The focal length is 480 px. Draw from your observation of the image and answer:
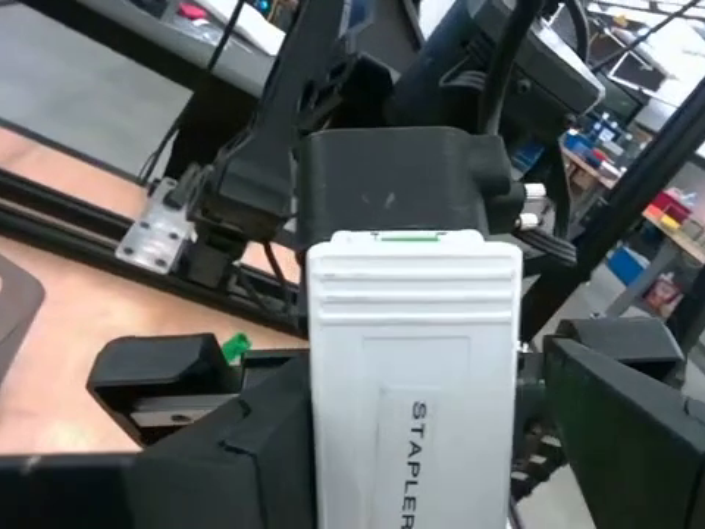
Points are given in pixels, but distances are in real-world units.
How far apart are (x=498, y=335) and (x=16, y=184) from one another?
54.1 cm

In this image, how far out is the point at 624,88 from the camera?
15.407 feet

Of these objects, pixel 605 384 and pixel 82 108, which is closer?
pixel 605 384

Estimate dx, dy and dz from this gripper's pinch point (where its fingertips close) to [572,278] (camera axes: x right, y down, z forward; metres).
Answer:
(0.232, -0.004, 0.416)

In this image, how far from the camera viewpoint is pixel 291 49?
1.377ft

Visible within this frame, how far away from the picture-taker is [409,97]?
0.177 meters

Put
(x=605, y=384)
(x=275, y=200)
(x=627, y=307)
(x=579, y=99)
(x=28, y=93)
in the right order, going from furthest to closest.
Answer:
1. (x=627, y=307)
2. (x=28, y=93)
3. (x=275, y=200)
4. (x=579, y=99)
5. (x=605, y=384)

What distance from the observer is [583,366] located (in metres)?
0.083

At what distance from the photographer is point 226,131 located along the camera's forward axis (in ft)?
2.304

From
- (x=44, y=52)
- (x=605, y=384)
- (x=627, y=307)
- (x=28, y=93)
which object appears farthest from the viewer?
(x=627, y=307)

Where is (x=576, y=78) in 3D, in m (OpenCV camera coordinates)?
(0.080, -0.067, 0.163)

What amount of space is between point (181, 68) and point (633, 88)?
5300 mm

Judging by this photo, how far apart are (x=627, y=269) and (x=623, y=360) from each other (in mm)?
4279

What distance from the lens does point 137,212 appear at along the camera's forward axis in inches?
22.03

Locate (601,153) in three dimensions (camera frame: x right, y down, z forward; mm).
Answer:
(2551, -1137, 4642)

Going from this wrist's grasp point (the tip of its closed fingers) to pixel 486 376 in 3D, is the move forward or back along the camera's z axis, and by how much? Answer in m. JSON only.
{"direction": "back", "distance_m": 0.029}

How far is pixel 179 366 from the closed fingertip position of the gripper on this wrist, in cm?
7.4

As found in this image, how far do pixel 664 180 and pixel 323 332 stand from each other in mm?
516

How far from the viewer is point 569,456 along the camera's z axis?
0.090 m

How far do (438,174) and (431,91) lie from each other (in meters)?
0.085

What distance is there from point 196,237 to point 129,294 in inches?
3.44

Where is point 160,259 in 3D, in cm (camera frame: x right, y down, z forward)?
(-19.0, -0.5, 49.4)

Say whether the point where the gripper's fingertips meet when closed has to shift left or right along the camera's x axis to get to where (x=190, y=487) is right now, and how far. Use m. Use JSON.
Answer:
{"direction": "left", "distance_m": 0.036}

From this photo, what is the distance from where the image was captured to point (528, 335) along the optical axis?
1.837 ft

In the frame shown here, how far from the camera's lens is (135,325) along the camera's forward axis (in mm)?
442

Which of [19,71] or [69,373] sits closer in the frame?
[69,373]

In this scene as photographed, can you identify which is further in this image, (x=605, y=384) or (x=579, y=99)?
(x=579, y=99)
